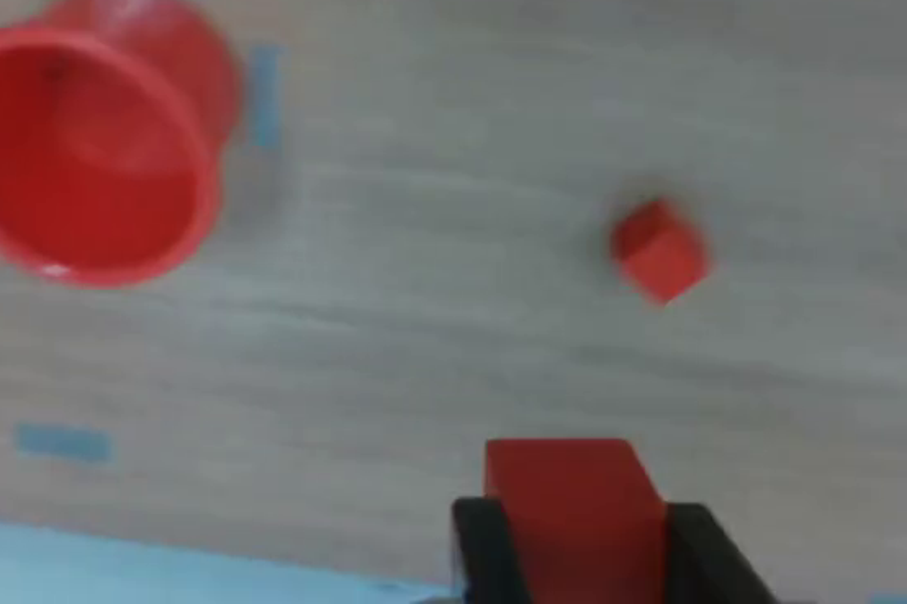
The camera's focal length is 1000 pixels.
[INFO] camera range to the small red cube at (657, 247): 36.8 cm
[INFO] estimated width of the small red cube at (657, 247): 3.5 cm
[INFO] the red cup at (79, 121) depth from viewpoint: 38.1 cm
